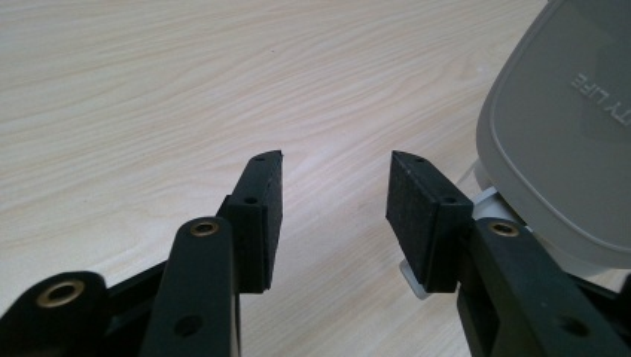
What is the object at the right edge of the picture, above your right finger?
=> A gray-topped container with lettering
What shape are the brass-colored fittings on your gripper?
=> Round
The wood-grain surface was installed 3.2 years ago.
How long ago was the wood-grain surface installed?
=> 3.2 years ago
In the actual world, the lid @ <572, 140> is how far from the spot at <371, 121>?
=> 18.7 centimeters.
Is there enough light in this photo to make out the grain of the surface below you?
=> Yes, it's well lit
